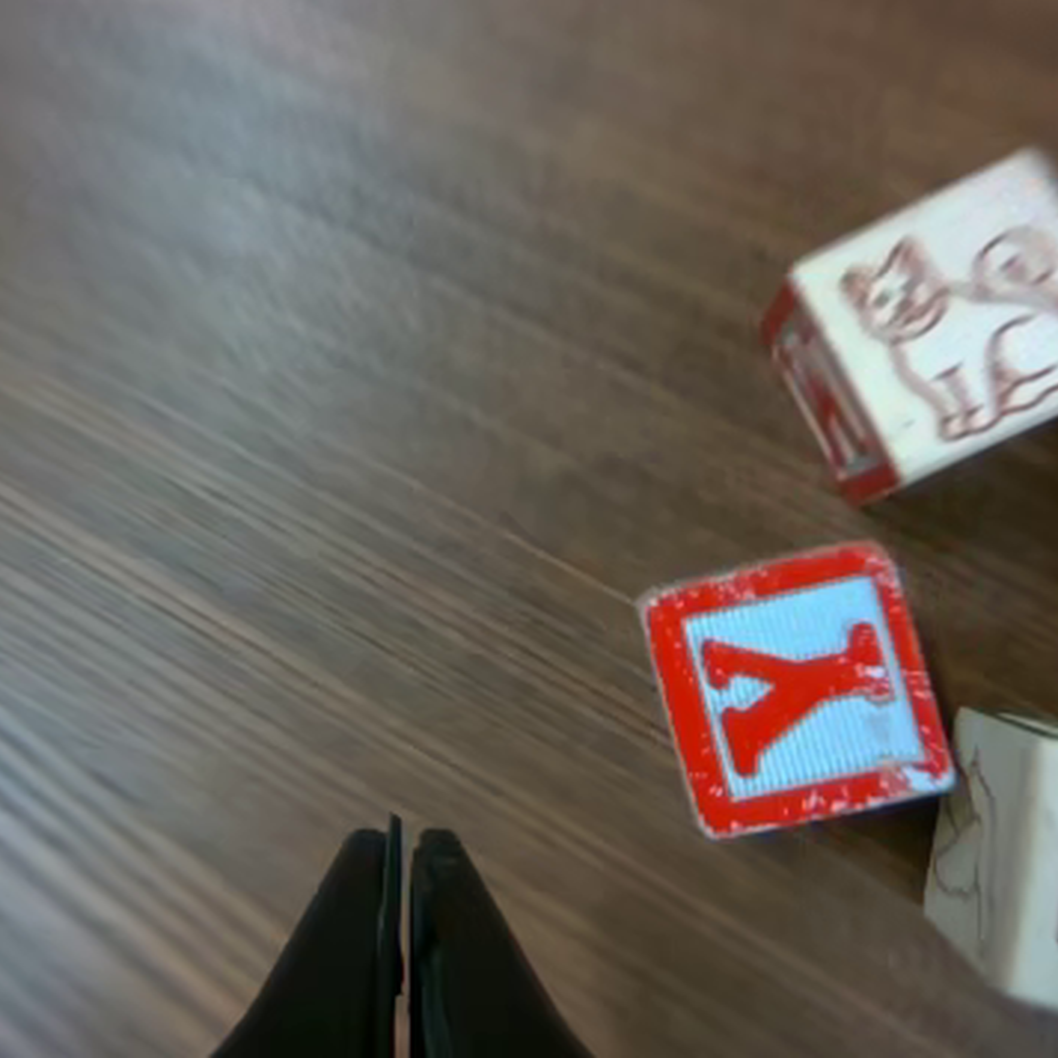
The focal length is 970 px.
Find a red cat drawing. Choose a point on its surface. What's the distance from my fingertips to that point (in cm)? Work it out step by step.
Where the fingertips would meet: pixel (401, 874), depth: about 9.5 cm
Red cat drawing: pixel (991, 340), depth: about 11.1 cm
Forward = object depth - fingertip depth = 11.1 - 9.5 = 1.6 cm
Right of the fingertips: about 6.8 cm
Down from the fingertips: about -5.6 cm
Straight-line distance = sqrt(forward^2 + right^2 + down^2) = sqrt(1.6^2 + 6.8^2 + (-5.6)^2) = 9.0 cm
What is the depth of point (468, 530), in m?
0.154
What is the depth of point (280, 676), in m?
0.160
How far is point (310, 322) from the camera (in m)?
0.162
